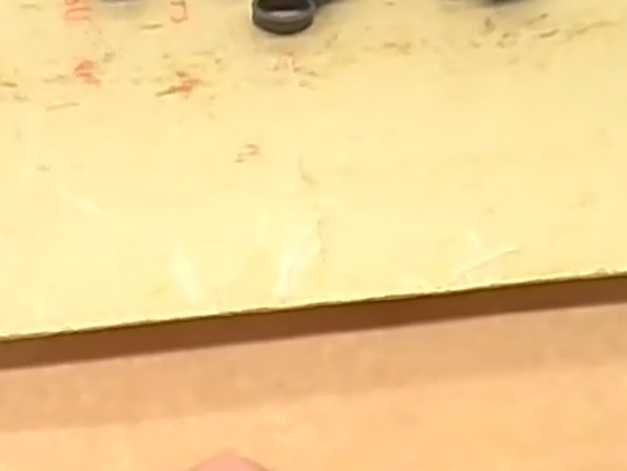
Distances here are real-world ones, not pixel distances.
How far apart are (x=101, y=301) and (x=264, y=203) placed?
6.3cm

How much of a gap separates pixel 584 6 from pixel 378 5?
0.07m

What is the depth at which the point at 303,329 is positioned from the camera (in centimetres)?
31.7

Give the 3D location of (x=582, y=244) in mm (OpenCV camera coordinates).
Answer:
(86, 3, 303)

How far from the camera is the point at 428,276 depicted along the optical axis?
29.6cm

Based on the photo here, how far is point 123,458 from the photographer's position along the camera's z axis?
11.82 inches

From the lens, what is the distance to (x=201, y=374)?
1.009 feet

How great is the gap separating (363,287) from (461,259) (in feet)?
0.11

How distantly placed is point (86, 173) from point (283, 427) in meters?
0.11

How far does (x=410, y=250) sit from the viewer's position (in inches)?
11.75

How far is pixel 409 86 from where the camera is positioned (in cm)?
31.9

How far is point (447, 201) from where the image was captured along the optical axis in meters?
0.30

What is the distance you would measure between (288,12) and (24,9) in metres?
0.10

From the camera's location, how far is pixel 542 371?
0.32 meters

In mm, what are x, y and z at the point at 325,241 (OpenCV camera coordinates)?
(4, 2, 298)

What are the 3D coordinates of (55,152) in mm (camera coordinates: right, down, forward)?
(-88, -28, 304)

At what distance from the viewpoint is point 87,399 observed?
30.2 cm

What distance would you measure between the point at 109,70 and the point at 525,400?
18.1cm
